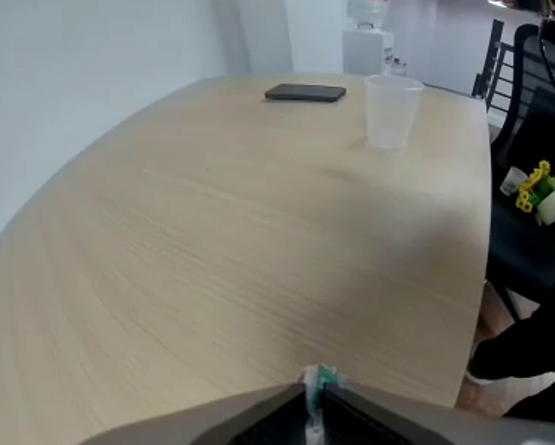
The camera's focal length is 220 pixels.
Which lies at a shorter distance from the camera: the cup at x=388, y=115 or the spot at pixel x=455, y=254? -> the spot at pixel x=455, y=254
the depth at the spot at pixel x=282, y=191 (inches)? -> 8.9 in
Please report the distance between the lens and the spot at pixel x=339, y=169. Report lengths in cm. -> 23.9 cm
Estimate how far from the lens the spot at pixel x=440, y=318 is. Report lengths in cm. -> 11.3 cm
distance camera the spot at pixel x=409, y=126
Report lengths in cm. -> 24.6 cm
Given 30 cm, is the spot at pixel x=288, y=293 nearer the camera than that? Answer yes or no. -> yes
